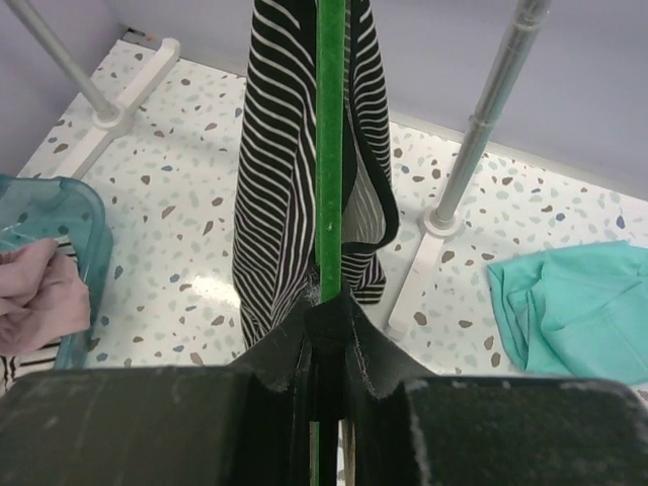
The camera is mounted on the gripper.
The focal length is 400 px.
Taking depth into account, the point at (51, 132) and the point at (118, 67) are 0.170 metres apart.
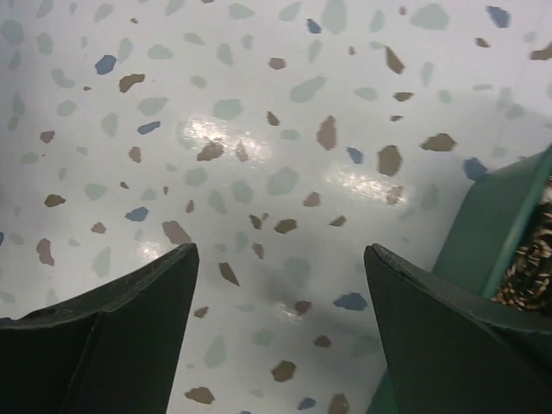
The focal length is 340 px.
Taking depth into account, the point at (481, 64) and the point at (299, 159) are 0.122 metres apart.
